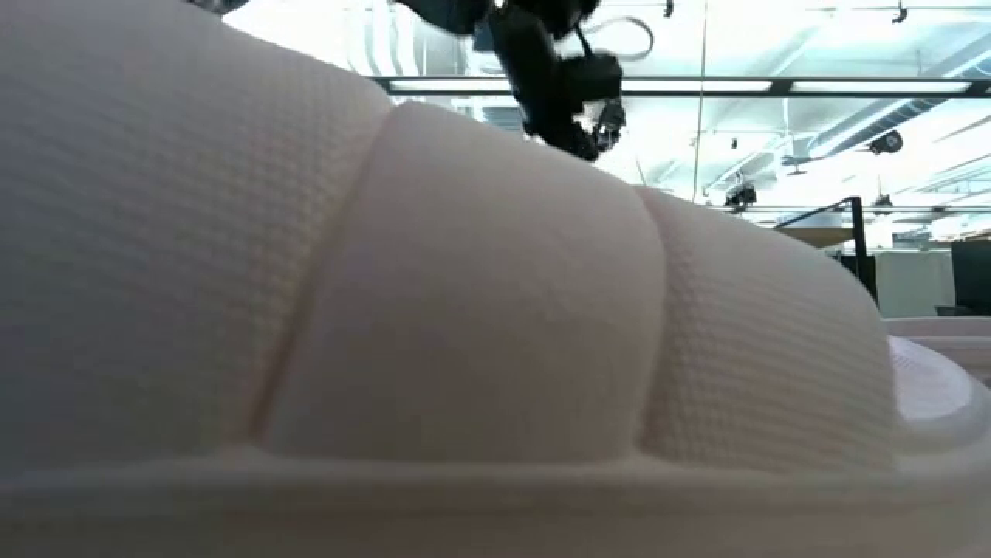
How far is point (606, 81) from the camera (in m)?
0.533
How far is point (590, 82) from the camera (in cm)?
53.1
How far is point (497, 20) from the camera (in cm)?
47.6
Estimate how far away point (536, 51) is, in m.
0.494
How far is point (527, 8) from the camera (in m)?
0.487
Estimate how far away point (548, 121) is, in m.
0.553
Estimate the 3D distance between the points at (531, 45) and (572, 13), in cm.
6.7
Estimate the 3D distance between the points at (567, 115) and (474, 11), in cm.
14.2
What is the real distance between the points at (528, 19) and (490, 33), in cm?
4.1
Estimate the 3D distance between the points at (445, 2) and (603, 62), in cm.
17.5
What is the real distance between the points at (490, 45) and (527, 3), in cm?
6.5
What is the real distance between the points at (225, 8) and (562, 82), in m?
0.337
